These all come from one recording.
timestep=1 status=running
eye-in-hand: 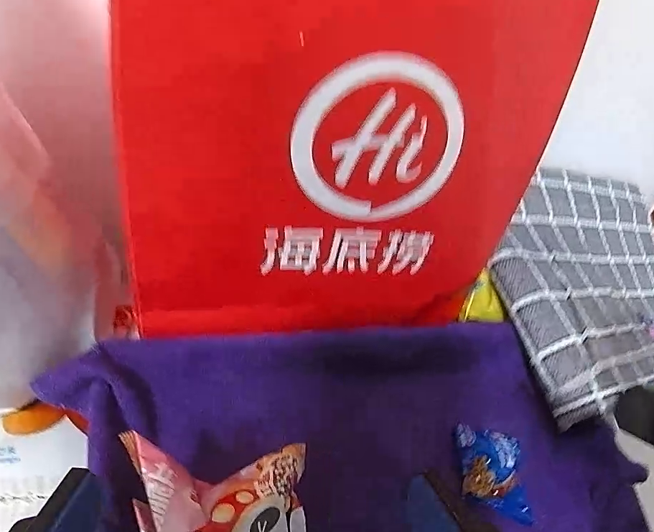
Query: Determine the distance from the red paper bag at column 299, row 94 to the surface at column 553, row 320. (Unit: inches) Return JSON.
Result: {"estimate_in": 9.3}
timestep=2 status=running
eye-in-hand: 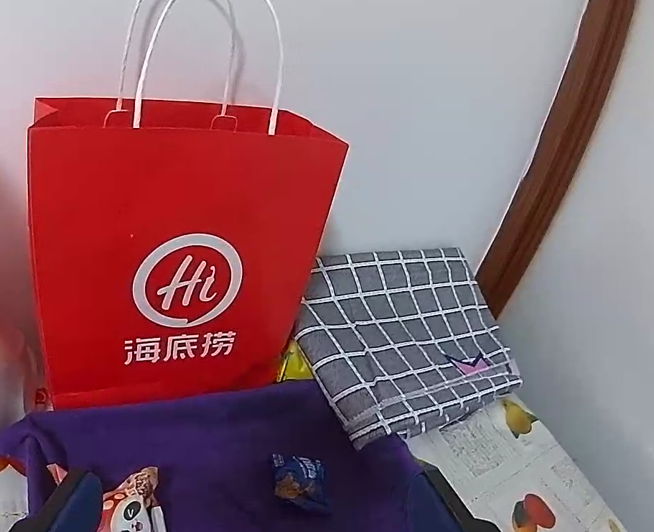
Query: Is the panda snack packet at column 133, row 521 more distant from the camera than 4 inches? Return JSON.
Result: {"estimate": true}
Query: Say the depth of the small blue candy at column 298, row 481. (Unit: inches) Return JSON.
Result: {"estimate_in": 13.7}
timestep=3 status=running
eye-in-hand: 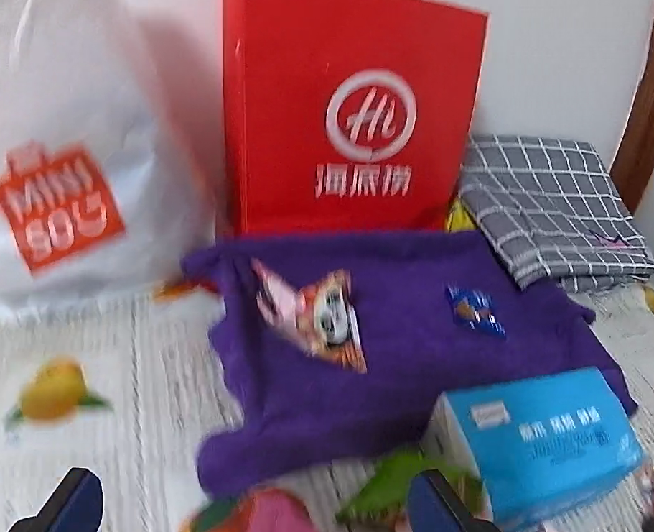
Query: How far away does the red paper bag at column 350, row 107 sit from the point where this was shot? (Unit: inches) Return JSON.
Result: {"estimate_in": 14.3}
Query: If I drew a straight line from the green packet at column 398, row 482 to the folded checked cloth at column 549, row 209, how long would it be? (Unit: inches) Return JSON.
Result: {"estimate_in": 17.0}
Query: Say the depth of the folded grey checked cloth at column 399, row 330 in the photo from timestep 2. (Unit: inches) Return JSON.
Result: {"estimate_in": 20.9}
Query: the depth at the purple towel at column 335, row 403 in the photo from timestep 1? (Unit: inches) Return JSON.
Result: {"estimate_in": 10.1}
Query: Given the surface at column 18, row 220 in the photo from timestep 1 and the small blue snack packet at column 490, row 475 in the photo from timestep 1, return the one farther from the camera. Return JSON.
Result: {"estimate": "small blue snack packet at column 490, row 475 in the photo from timestep 1"}
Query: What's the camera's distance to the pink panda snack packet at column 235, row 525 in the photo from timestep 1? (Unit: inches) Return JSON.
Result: {"estimate_in": 5.6}
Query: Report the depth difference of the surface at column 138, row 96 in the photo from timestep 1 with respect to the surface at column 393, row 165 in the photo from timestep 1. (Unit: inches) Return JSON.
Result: {"estimate_in": -2.3}
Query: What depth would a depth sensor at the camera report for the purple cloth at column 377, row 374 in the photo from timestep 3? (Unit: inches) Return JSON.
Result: {"estimate_in": 13.2}
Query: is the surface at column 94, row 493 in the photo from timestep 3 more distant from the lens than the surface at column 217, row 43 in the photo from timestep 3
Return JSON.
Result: {"estimate": false}
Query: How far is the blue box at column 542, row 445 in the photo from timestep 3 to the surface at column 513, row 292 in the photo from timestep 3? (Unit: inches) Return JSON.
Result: {"estimate_in": 9.3}
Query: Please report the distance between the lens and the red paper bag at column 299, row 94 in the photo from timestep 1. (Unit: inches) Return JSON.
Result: {"estimate_in": 6.6}
